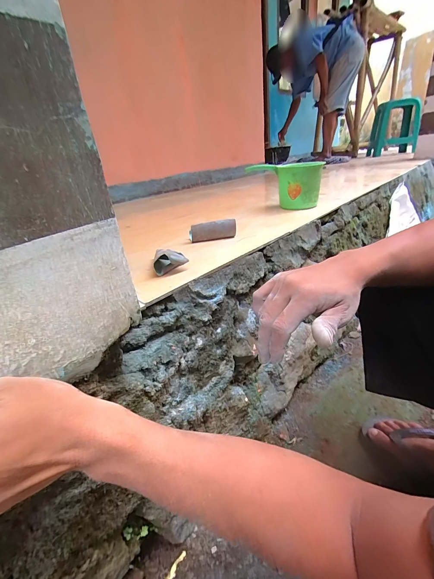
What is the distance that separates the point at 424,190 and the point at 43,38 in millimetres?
2293

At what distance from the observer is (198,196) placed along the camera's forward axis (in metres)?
1.56

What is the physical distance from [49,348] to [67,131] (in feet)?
0.58

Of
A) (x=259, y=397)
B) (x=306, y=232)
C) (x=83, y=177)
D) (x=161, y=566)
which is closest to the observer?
(x=83, y=177)

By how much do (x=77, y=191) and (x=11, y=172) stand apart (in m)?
0.04

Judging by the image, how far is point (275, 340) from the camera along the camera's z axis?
0.27m

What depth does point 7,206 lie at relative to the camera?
0.18m

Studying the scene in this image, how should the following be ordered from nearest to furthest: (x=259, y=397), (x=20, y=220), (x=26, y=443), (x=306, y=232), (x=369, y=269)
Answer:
(x=26, y=443) < (x=20, y=220) < (x=369, y=269) < (x=259, y=397) < (x=306, y=232)

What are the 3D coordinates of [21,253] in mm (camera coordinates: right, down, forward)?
(-145, -27, 196)

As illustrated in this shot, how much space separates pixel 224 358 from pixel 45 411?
34.4 centimetres

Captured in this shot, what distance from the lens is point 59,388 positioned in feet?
0.66

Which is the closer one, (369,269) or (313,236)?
(369,269)

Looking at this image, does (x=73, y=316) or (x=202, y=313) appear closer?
(x=73, y=316)

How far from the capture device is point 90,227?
0.758ft

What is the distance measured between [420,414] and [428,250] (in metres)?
0.52

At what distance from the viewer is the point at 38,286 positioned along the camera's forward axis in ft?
0.69

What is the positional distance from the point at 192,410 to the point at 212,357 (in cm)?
9.2

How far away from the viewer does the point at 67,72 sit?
0.19 m

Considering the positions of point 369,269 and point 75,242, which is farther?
point 369,269

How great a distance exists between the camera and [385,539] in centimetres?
17.3

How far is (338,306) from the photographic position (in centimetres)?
26.5

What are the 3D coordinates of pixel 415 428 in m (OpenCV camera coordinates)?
(0.409, 0.286, 0.543)

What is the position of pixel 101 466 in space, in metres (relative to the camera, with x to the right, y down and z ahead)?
(-0.086, 0.132, 0.197)
